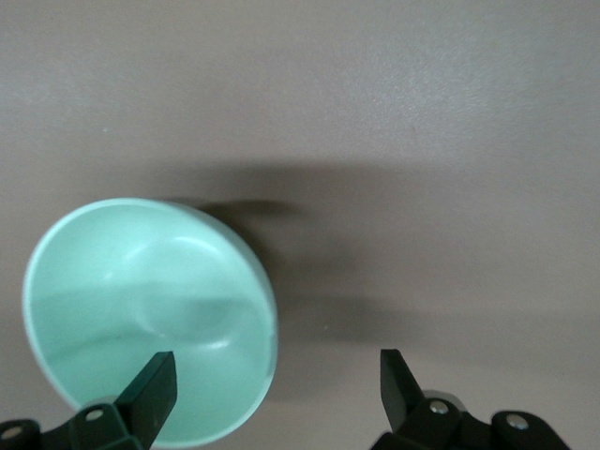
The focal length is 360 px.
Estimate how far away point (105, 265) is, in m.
0.21
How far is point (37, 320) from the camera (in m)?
0.19
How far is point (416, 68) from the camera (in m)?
0.18
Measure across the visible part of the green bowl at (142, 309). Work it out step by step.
True span: about 13.7 cm
Edge pixels: (29, 261), (274, 372)
Apparent span = sqrt((274 - 29)^2 + (372 - 261)^2) = 269 px
